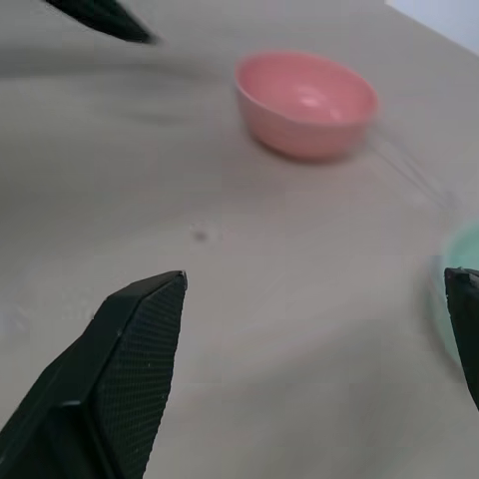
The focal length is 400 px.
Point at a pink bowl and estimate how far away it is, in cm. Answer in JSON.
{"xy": [306, 105], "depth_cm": 39.3}
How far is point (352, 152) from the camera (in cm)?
38.2
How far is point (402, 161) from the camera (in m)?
0.391
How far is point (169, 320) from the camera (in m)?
0.089
